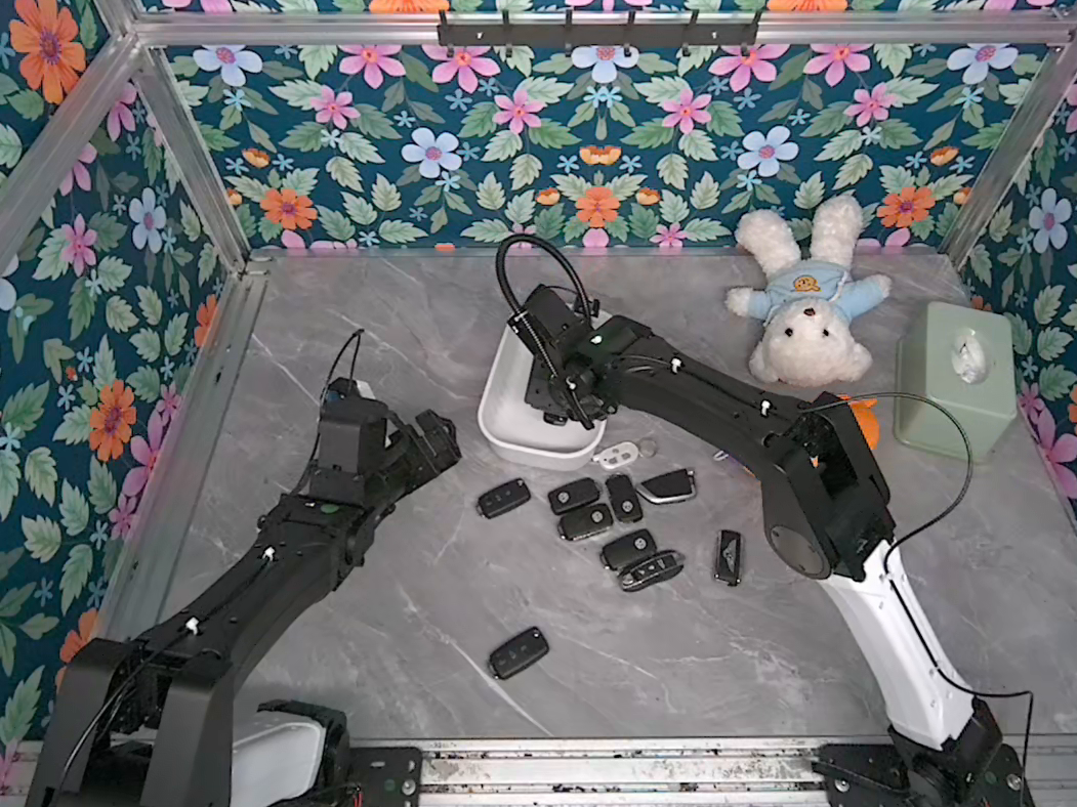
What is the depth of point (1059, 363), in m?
1.017
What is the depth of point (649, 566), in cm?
88.1
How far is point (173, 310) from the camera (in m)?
1.099
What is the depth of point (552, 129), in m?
1.086
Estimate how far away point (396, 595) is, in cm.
88.3
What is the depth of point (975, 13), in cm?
94.8
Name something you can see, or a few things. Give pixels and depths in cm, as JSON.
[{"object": "black car key front isolated", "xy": [524, 650], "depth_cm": 82.7}, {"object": "black car key", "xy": [493, 502], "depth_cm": 94.1}, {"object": "green tissue box", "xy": [956, 382], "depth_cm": 96.1}, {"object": "black car key", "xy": [623, 551], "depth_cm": 90.3}, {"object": "black key with chrome trim", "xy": [649, 574], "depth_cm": 87.5}, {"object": "black car key", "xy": [582, 492], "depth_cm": 95.1}]
